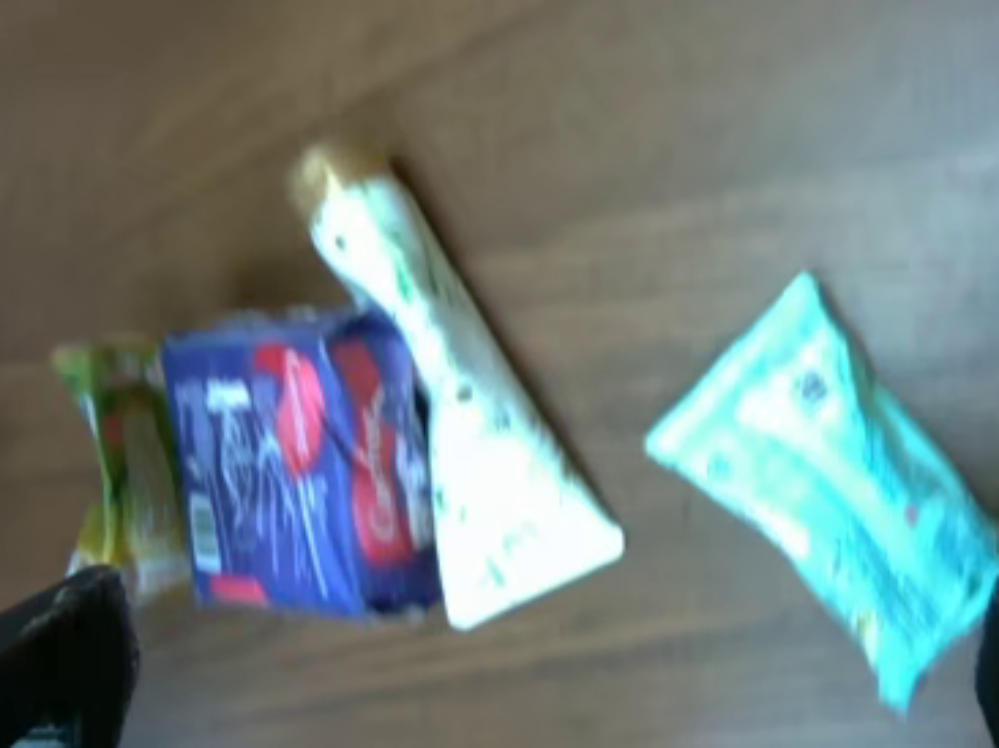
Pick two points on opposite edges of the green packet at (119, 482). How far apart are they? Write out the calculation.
Physical span: about 12.9 cm
Edge pixels: (104, 342), (132, 597)
Span in pixels = sqrt((132 - 104)^2 + (597 - 342)^2) = 257 px
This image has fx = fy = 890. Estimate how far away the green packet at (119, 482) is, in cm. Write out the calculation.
Distance = focal length * physical span / span in pixels = 890 * 12.9 / 257 = 44.7 cm
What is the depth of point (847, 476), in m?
0.303
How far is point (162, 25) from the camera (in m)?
0.504
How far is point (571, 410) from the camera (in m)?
0.382
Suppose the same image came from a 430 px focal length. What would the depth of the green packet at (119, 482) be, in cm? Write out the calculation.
Distance = focal length * physical span / span in pixels = 430 * 12.9 / 257 = 21.6 cm
